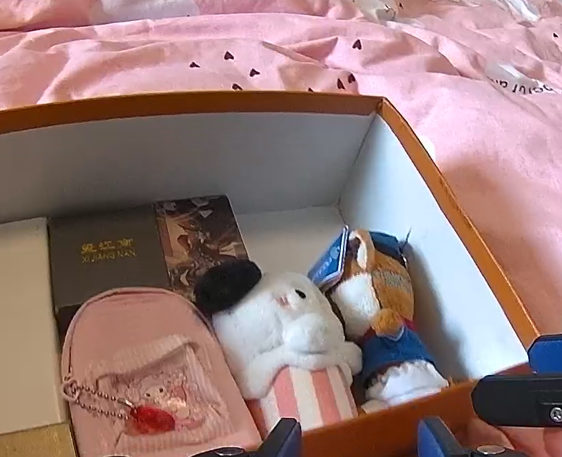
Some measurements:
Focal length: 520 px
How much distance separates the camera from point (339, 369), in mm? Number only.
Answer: 243
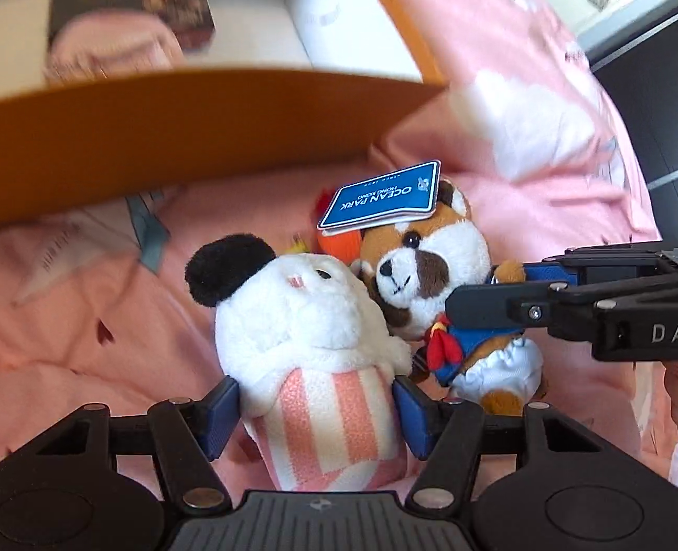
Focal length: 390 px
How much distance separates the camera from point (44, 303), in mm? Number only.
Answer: 162
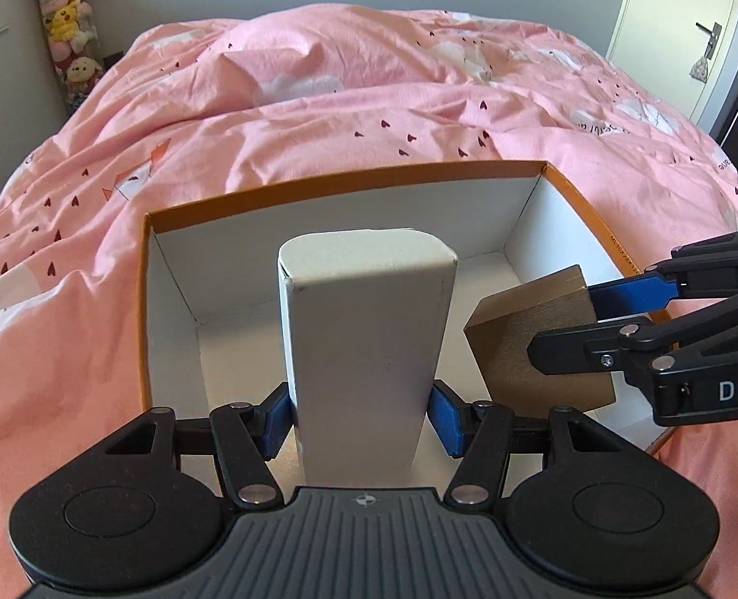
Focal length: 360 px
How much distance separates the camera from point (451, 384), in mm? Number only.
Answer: 243
